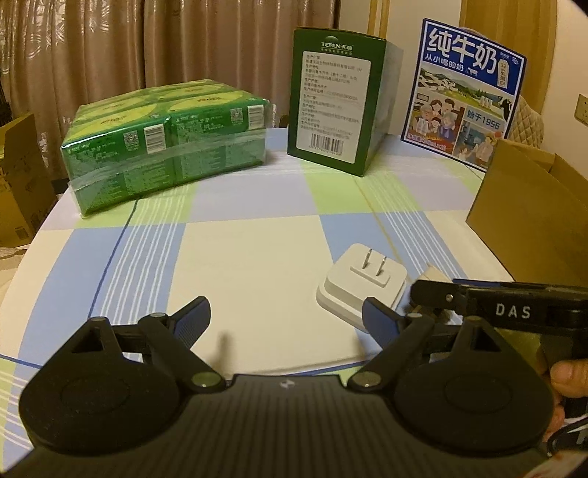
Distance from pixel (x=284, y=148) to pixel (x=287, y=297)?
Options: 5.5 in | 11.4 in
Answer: 11.4 in
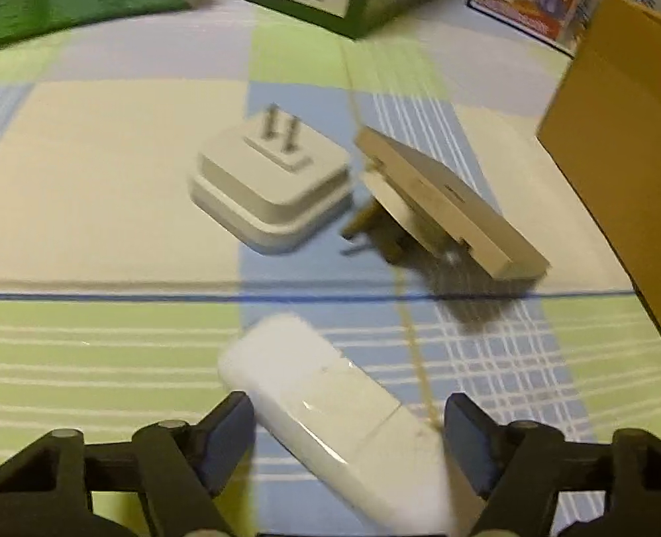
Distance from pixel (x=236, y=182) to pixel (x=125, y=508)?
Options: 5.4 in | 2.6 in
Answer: 5.4 in
